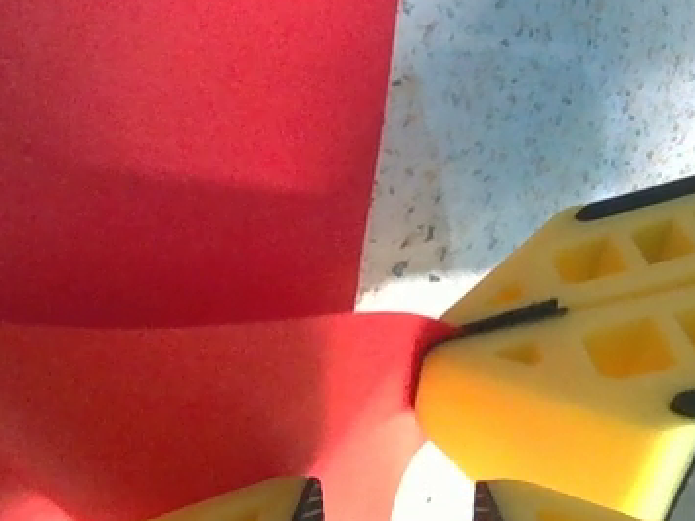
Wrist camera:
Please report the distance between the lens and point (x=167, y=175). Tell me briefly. From the lens, point (x=167, y=175) is about 9.9 cm away.
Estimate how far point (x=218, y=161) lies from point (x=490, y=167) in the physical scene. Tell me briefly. From point (x=490, y=167) to point (x=218, y=161) it is 7.0 cm.
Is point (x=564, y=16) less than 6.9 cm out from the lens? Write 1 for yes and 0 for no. 0
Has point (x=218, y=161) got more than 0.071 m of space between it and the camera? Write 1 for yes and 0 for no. 1
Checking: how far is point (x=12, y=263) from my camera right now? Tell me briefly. The z-distance from the camera to point (x=12, y=263) is 8.7 cm.
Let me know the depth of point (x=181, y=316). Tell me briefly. Measured from the camera, point (x=181, y=316) is 10.6 cm away.
